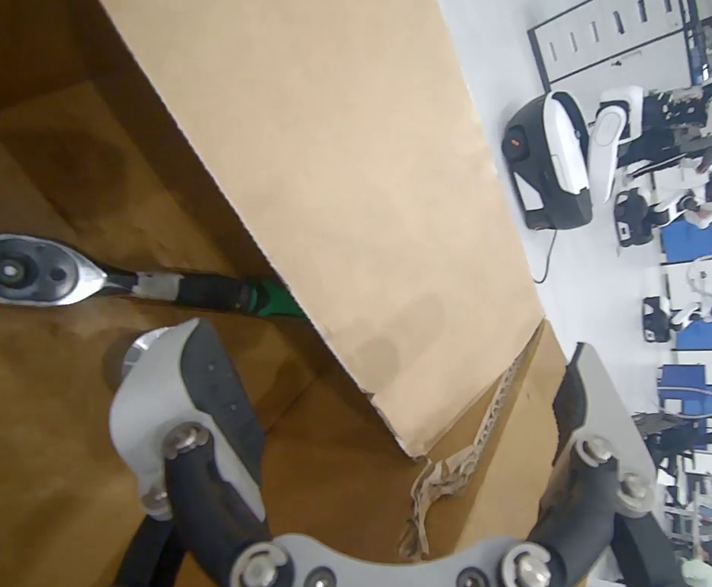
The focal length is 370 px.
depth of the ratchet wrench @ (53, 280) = 7 in
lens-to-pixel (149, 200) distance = 9 in
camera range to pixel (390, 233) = 6 in
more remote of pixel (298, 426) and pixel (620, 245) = pixel (620, 245)
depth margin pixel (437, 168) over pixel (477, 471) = 1 in
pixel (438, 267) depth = 7 in
